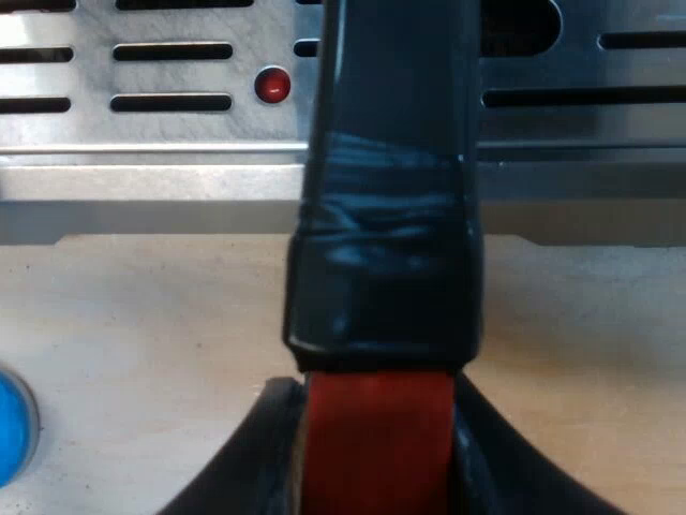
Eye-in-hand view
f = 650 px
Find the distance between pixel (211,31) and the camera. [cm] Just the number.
19.5

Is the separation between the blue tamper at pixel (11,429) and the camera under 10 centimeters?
No

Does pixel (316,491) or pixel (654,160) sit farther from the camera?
pixel (654,160)

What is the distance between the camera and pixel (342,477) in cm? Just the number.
8.8

